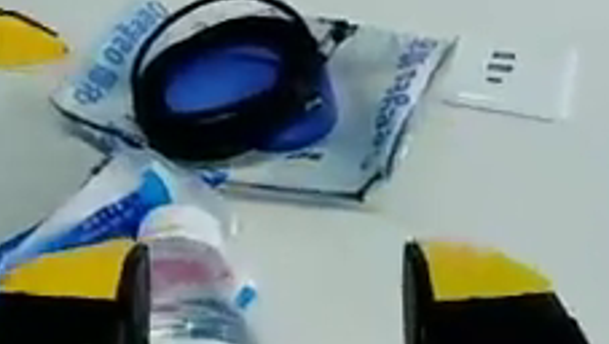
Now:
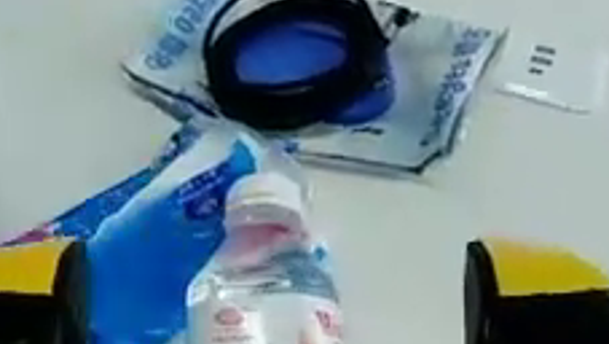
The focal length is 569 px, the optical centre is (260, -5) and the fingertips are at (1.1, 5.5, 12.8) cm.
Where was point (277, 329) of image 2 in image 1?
out of view
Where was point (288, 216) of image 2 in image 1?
[205, 251]
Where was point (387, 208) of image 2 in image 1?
[323, 238]
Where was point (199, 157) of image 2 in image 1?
[108, 189]
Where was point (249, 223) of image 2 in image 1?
[164, 259]
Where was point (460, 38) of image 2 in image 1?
[405, 50]
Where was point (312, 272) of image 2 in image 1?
[222, 315]
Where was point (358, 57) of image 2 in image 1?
[289, 77]
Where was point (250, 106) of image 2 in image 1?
[179, 137]
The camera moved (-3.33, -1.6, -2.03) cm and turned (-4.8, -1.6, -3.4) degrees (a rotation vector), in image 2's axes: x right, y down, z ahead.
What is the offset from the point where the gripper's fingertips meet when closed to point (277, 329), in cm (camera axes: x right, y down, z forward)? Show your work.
Same point in image 1: out of view, so can't triangulate
Estimated depth: about 16.5 cm
Right of the camera: about 0.6 cm
Down from the camera: about 11.0 cm
Offset = (right, down, depth) - fingertips = (0.6, 11.0, 16.5) - (1.1, 5.5, 12.8) = (-0.5, 5.5, 3.7) cm
Between the fingers? no
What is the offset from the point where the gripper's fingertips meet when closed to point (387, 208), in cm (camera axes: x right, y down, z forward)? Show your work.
Same point in image 1: (323, 238)
Lens distortion: too large to triangulate
Estimated depth: about 25.8 cm
Right of the camera: about 6.2 cm
Down from the camera: about 10.3 cm
Offset = (right, down, depth) - fingertips = (6.2, 10.3, 25.8) - (1.1, 5.5, 12.8) = (5.1, 4.8, 13.0) cm
Between the fingers? no
